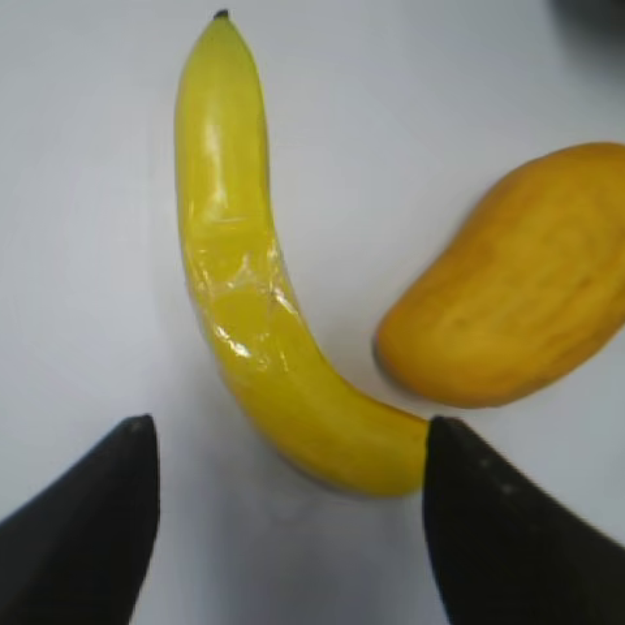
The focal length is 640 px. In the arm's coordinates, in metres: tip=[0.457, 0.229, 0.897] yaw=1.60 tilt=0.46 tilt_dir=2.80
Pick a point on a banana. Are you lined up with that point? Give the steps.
Banana: pixel (267, 341)
Spot straight below the gripper: (228, 395)
Offset right in the image ≈ 0.014 m
Offset up in the image ≈ 0.020 m
Image right, in the arm's axes = (cos(yaw), sin(yaw)) = (cos(1.60), sin(1.60)) = (-0.029, 1.000)
Image up, in the arm's axes = (-sin(yaw), cos(yaw)) = (-1.000, -0.029)
Move = offset right · image right + offset up · image up = 0.014 · (-0.029, 1.000) + 0.020 · (-1.000, -0.029) = (-0.020, 0.013) m
New position = tip + move = (0.457, 0.229) + (-0.020, 0.013) = (0.437, 0.242) m
Length of the move = √((-0.020)² + 0.013²) = 0.024 m
Lined up (within 0.02 m)? 0.024 ≥ 0.02, so no
